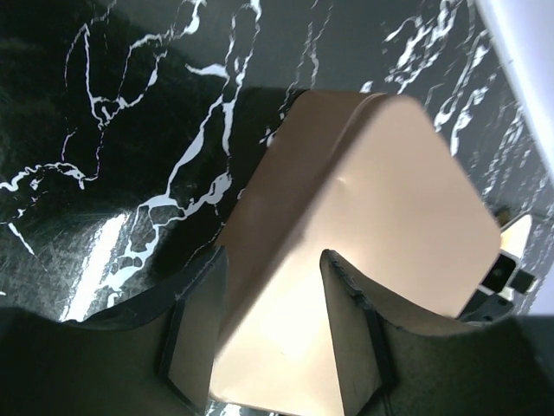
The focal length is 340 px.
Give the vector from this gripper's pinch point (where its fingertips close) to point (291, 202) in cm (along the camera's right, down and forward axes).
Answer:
(0.8, -2.4, 1.9)

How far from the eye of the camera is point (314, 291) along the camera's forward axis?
173 millimetres

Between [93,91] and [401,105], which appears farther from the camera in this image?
[401,105]

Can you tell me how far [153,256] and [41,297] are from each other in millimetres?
54

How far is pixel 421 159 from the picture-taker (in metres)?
0.188

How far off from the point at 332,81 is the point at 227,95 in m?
0.081

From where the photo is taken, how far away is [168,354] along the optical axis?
7.3cm

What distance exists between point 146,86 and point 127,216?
2.56 inches

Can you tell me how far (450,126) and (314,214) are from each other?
0.251m

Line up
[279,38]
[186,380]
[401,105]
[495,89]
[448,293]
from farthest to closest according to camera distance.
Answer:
[495,89] > [448,293] > [279,38] > [401,105] > [186,380]

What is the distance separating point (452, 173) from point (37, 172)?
0.722 ft

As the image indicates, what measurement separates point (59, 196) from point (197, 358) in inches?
4.10

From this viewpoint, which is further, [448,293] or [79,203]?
[448,293]

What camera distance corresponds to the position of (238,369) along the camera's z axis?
0.164 m

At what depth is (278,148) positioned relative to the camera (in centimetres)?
20.2

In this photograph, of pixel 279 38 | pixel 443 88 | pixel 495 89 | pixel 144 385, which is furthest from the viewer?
pixel 495 89

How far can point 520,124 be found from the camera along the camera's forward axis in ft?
1.452

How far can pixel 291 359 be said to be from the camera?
179 millimetres

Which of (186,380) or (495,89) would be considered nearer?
(186,380)

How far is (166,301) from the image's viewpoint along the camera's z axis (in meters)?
0.084

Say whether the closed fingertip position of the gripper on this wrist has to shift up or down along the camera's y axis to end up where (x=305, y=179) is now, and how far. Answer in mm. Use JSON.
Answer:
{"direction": "up", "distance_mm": 35}

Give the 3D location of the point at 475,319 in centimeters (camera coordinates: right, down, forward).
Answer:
(17.4, 9.5, 29.5)

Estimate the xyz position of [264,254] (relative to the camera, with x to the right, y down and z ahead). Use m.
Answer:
(-0.007, 0.021, 0.164)

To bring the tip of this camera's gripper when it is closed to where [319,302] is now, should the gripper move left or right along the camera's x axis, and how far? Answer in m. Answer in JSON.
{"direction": "right", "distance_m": 0.024}

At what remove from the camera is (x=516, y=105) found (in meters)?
0.415

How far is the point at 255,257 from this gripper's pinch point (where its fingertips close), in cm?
2.1

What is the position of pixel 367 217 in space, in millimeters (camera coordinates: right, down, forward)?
(47, 3, 177)
